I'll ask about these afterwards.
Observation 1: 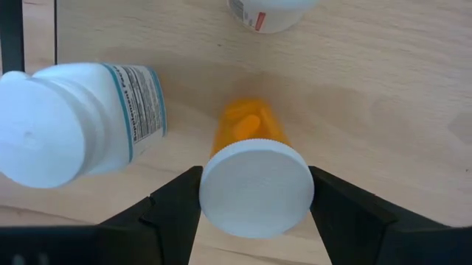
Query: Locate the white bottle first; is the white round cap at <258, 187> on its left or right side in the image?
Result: right
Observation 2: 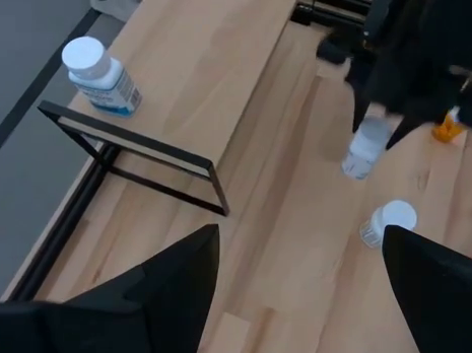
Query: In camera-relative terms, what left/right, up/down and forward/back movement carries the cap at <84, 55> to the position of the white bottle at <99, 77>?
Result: right: 0.8 cm / down: 1.7 cm / forward: 1.2 cm
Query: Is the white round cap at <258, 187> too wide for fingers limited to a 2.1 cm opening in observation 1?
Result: yes
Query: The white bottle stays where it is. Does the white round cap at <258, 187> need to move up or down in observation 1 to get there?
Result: up
